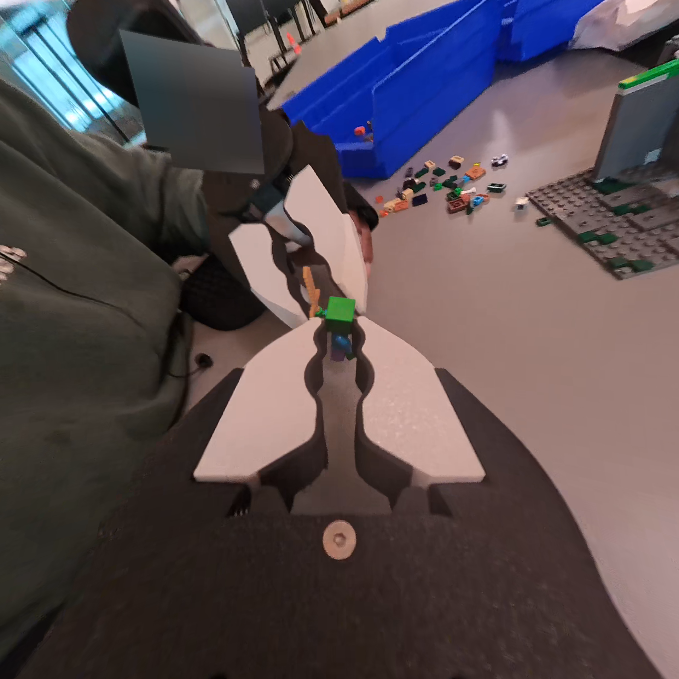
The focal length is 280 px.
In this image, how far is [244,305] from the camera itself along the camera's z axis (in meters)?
0.310

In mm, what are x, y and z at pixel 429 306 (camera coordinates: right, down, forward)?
(75, -28, 235)

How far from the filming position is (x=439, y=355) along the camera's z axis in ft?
0.673

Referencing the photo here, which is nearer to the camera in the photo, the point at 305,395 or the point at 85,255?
the point at 305,395

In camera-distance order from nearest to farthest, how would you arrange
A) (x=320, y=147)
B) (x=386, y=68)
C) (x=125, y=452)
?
1. (x=320, y=147)
2. (x=125, y=452)
3. (x=386, y=68)

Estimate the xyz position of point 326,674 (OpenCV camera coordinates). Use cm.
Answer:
(-0.2, 4.3, 3.7)

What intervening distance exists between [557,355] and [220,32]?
6.360 metres

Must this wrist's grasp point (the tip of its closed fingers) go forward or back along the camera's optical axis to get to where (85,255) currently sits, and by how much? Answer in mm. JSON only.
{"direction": "forward", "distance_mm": 112}

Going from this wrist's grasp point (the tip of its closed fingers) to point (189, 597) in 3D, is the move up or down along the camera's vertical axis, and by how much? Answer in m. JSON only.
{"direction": "down", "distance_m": 0.047}

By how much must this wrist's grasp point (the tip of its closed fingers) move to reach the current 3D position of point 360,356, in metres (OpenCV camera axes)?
(0.007, 0.015, -0.042)

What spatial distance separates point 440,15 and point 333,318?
59.9 centimetres

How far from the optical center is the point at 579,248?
215 millimetres

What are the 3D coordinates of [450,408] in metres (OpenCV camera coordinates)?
(0.031, 0.020, 0.080)

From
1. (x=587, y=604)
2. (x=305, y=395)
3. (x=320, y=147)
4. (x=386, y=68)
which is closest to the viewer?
(x=587, y=604)

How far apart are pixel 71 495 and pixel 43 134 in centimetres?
31.5

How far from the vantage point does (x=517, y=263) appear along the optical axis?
22.8cm

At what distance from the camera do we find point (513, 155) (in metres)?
0.317

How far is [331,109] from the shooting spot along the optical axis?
0.492 meters

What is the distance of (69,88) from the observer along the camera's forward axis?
423.5 centimetres

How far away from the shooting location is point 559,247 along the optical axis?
0.222 meters

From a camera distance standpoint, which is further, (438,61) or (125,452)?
(438,61)

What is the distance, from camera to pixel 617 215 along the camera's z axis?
215mm

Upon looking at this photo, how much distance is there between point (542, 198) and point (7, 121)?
0.457 m

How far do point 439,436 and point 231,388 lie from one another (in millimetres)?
61

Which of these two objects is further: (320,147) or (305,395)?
(320,147)

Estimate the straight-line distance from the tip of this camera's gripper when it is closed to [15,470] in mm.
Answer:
216

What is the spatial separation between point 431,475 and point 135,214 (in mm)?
448
